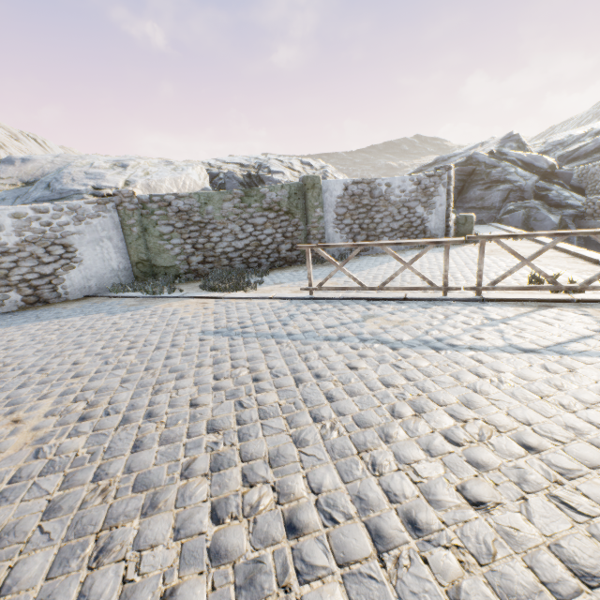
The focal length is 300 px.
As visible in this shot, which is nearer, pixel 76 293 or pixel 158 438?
pixel 158 438

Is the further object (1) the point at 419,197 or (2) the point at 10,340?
(1) the point at 419,197

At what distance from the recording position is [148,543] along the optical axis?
2.02 meters

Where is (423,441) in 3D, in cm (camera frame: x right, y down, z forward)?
(108, 124, 263)

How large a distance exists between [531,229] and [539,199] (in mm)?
2494

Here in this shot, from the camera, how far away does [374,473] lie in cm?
236

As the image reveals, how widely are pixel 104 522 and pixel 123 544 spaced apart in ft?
0.93

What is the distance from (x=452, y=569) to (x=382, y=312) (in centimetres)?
433

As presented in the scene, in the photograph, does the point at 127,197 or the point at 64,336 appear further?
the point at 127,197

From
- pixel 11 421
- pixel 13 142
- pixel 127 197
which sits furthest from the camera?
pixel 13 142

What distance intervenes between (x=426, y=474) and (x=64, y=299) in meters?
11.3

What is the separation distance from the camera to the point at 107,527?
84.7 inches

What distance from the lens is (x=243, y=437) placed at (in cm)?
289

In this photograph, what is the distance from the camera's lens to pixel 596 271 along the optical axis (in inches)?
275

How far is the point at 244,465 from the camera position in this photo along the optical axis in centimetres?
257

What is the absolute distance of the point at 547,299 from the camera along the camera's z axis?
5.45 m

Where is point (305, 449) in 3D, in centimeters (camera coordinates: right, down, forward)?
(5, 133, 267)

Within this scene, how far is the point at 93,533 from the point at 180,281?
903 cm

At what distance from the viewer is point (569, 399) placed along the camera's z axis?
2955 mm

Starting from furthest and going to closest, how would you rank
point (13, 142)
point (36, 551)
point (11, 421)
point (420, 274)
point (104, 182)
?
point (13, 142), point (104, 182), point (420, 274), point (11, 421), point (36, 551)

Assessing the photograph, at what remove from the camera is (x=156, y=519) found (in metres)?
2.17

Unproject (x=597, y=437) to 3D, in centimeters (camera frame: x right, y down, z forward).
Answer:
(247, 114, 249)

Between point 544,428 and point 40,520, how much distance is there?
414 cm
